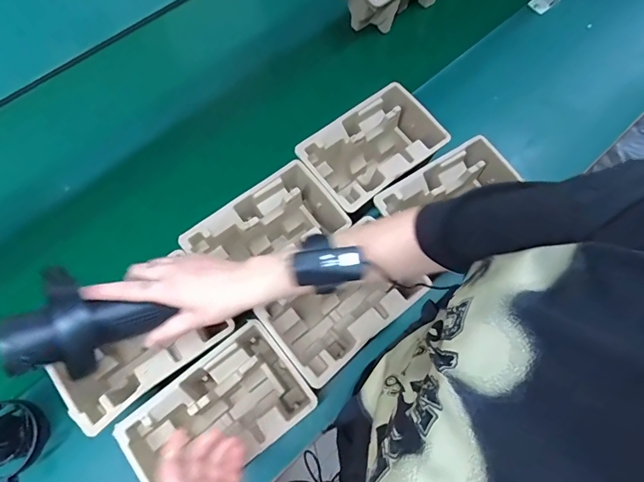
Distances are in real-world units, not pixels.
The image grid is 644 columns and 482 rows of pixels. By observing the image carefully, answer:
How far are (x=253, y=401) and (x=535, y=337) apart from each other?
0.495 meters

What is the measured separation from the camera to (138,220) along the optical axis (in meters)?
1.010

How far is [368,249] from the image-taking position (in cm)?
43.3

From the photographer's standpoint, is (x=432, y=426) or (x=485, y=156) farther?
(x=485, y=156)

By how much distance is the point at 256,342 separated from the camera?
627mm

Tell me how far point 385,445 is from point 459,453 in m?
0.076

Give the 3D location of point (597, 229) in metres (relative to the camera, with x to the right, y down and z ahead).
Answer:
(0.165, -0.007, 0.239)

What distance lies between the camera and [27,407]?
0.555 meters

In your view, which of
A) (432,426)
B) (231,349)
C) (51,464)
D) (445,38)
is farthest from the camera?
(445,38)

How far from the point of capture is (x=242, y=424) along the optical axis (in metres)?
0.588

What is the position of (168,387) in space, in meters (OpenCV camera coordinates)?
(-0.200, 0.191, 0.523)

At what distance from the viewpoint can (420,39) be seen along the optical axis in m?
1.089

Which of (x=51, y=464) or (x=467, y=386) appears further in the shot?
(x=51, y=464)

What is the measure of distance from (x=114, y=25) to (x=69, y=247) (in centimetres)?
59.9

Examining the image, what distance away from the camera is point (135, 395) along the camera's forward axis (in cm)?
51.3

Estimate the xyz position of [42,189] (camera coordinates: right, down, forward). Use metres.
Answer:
(-0.593, -0.109, 0.851)

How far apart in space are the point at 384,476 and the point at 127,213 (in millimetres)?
920

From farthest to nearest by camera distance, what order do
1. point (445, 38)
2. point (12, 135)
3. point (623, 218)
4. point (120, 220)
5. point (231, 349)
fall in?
point (445, 38)
point (120, 220)
point (12, 135)
point (231, 349)
point (623, 218)

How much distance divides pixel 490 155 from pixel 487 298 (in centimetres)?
45.8

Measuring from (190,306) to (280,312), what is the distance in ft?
0.645

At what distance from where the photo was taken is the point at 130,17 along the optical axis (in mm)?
1062

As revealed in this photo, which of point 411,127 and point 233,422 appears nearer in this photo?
point 233,422

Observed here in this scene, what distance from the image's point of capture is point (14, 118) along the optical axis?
80.3cm
